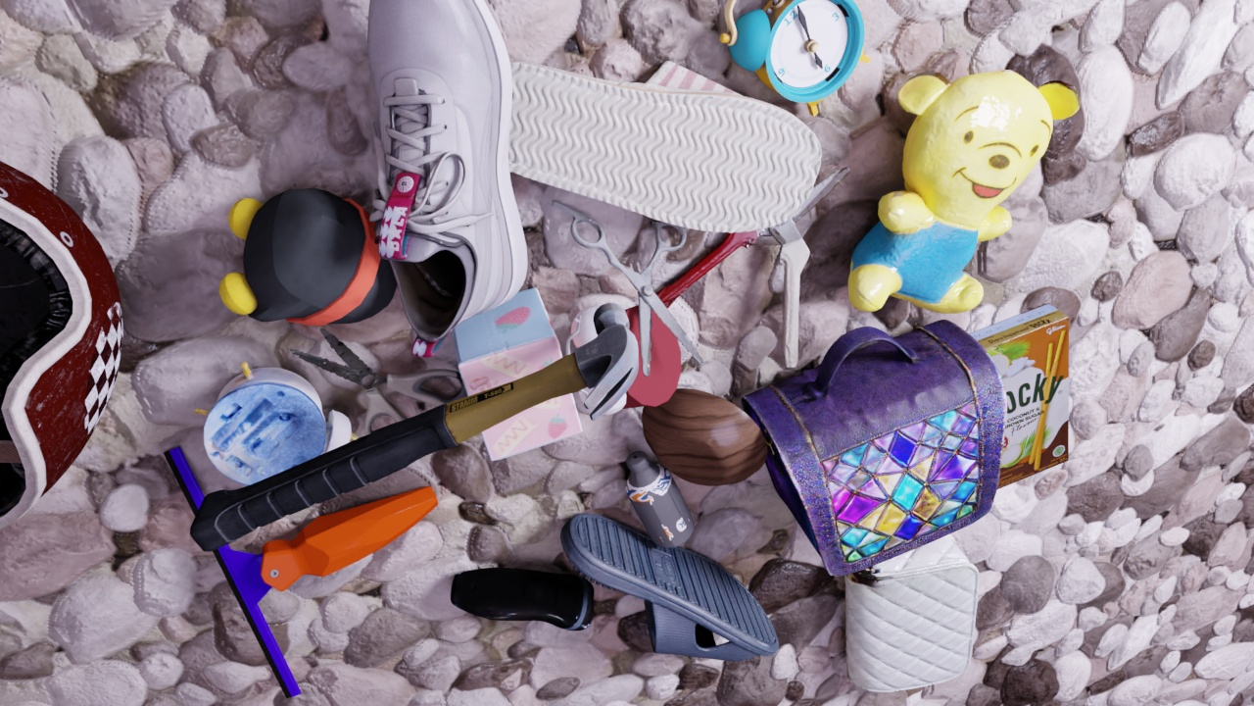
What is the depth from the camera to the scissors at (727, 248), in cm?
76.8
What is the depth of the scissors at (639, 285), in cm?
71.3
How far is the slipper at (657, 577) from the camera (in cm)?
89.2
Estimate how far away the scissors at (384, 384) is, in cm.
71.8
